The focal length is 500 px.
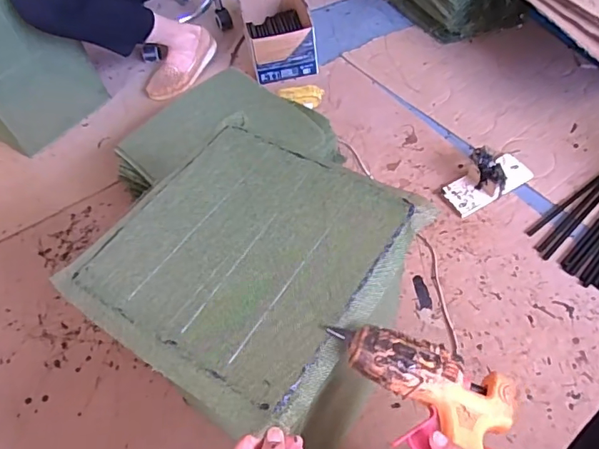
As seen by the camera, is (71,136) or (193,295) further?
(71,136)

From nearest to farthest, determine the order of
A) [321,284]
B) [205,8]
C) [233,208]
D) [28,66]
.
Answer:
[321,284] < [233,208] < [28,66] < [205,8]

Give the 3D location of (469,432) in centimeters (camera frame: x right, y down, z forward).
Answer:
(14.6, 17.9, 42.3)

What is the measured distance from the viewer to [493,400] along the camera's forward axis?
443 millimetres

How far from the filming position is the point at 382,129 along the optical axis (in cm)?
122.0

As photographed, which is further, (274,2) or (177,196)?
(274,2)

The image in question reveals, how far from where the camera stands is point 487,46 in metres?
1.378

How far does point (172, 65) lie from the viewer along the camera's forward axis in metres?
1.372

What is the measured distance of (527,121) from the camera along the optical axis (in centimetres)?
118.3

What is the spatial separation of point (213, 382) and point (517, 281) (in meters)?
0.684

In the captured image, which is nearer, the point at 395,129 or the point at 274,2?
the point at 395,129

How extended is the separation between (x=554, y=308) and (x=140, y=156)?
86.2cm

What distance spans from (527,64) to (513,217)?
0.548 metres

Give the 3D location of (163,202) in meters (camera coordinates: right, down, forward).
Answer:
(-0.158, -0.026, 0.592)

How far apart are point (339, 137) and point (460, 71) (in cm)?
39.4

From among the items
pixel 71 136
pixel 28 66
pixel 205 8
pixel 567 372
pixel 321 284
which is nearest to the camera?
pixel 321 284

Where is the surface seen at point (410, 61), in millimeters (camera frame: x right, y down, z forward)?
(302, -444, 1353)

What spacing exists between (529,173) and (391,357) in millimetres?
783

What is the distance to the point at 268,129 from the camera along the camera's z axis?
40.65 inches

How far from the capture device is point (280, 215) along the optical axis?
1.847 feet

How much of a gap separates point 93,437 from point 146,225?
1.577ft

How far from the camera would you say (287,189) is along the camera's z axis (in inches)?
23.08

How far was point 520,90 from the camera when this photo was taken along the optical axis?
126.2 centimetres
